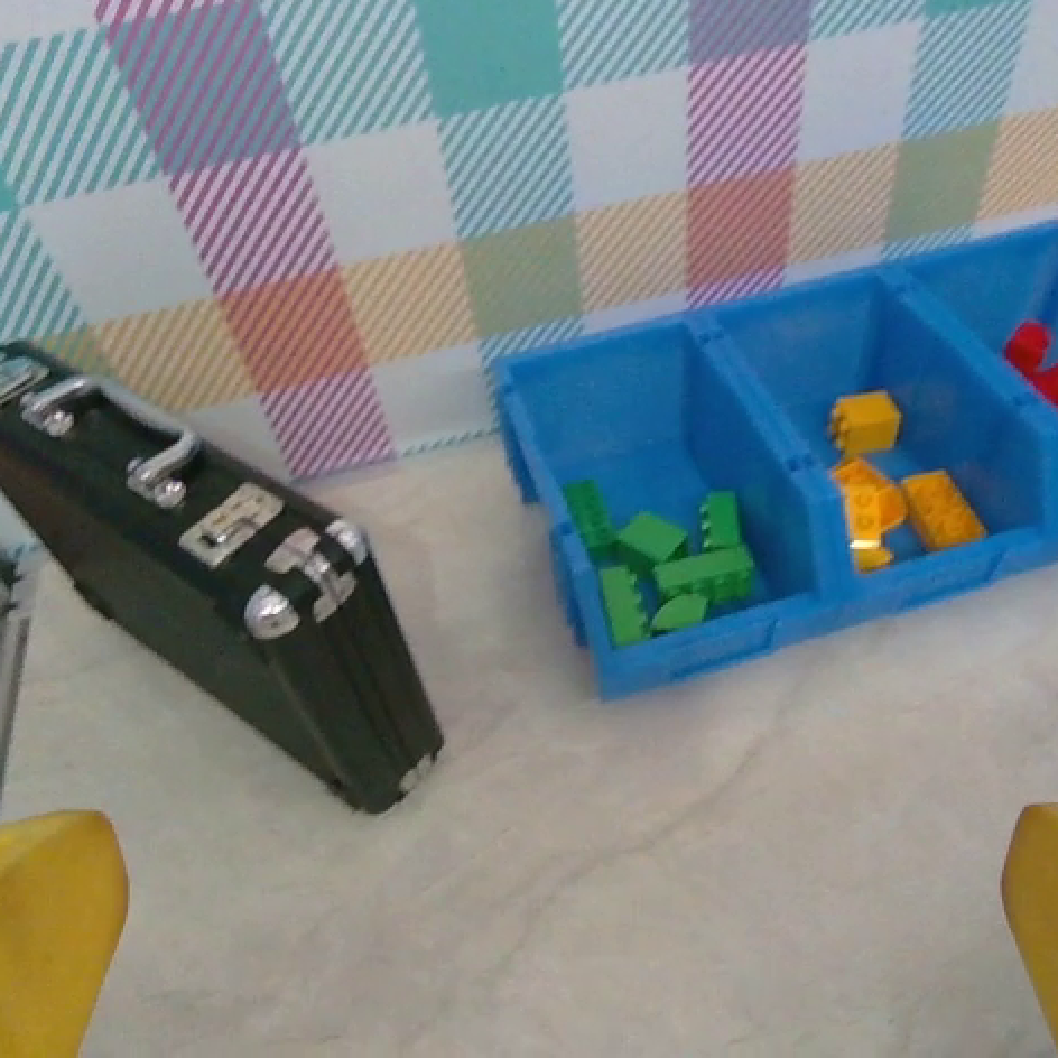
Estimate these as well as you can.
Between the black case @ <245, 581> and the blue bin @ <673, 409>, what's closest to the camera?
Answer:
The black case sits closer.
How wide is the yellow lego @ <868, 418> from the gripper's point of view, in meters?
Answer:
Probably around 0.052 meters.
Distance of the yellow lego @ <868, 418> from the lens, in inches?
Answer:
Roughly 25.9 inches.
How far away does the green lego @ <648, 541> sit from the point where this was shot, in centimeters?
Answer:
59.6 centimeters, roughly.
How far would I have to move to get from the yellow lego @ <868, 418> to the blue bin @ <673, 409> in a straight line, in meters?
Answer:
approx 0.146 meters
